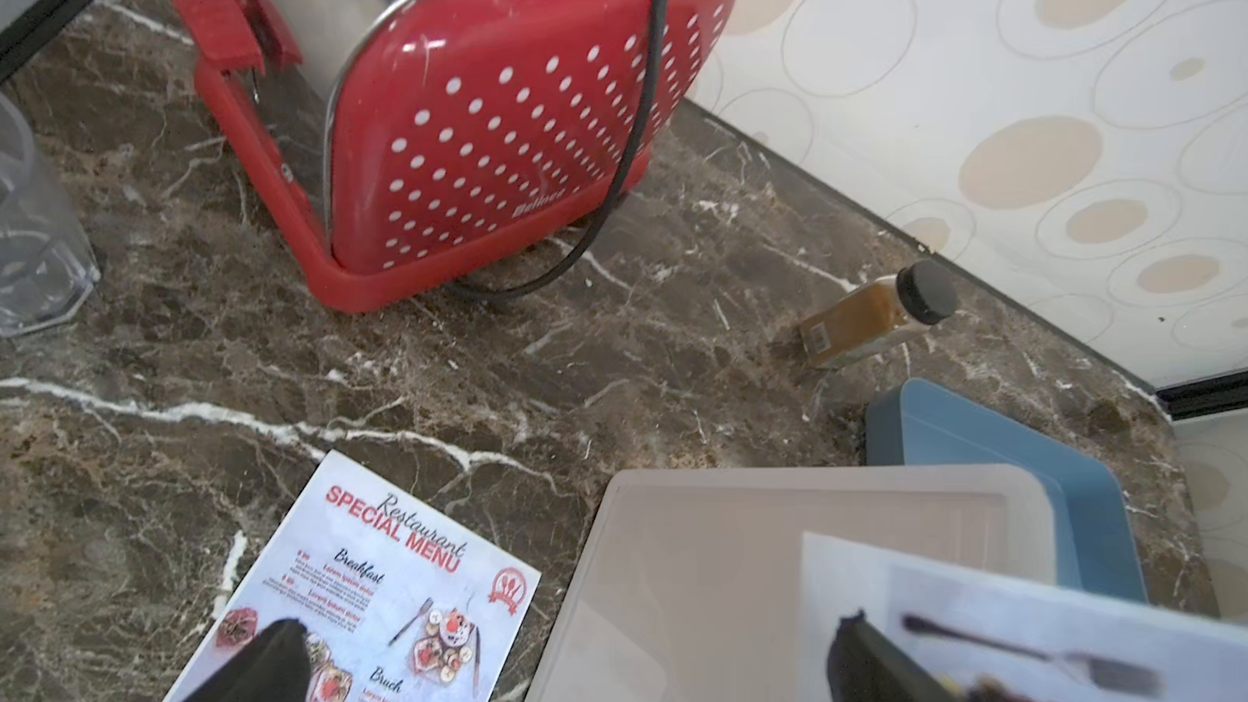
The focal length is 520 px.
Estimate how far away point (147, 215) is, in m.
0.30
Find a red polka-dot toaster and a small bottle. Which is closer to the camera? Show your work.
Red polka-dot toaster: pixel (424, 64), depth ≈ 18.7 cm
Small bottle: pixel (895, 307), depth ≈ 37.3 cm
Depths: 18.7 < 37.3
Closer: red polka-dot toaster
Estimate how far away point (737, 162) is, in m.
0.50
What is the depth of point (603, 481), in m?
0.35
